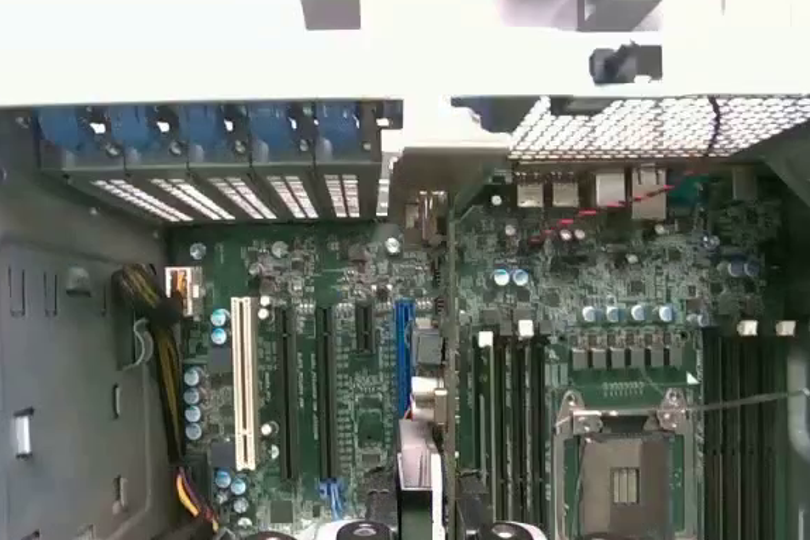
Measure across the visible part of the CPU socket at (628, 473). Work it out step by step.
True size ~ 7.7 cm
Endpoints: (552, 473), (693, 473)
Apparent size = 693 - 552 = 141 px
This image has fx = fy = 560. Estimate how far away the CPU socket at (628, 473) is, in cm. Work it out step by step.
Distance = focal length * true size / apparent size = 560 * 7.7 / 141 = 30.6 cm
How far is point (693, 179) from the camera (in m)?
0.284
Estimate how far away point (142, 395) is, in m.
0.256
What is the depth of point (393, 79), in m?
0.139
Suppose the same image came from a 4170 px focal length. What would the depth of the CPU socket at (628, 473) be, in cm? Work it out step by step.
Distance = focal length * true size / apparent size = 4170 * 7.7 / 141 = 227.7 cm
